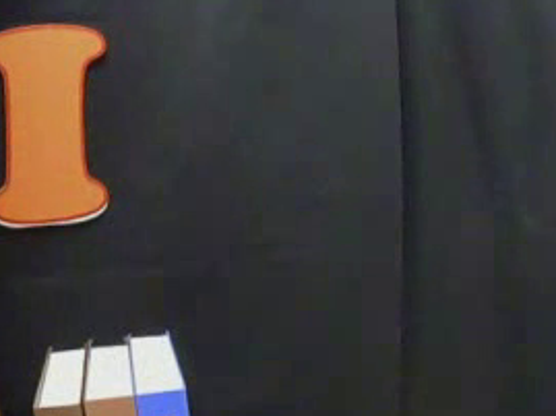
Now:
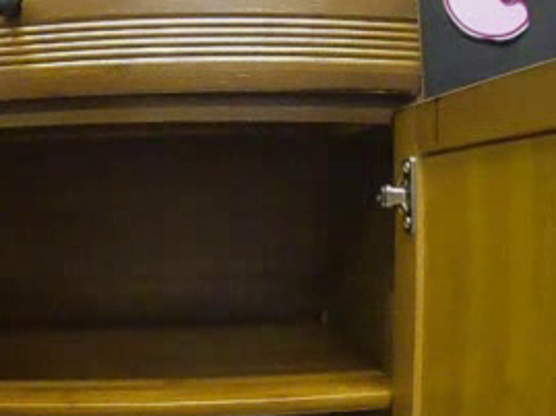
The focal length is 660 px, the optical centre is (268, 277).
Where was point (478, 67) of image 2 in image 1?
out of view
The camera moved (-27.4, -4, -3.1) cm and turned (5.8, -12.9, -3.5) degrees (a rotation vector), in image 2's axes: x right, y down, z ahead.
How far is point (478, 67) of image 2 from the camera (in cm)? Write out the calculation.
In image 1: out of view, so can't triangulate
Depth ≈ 103.4 cm
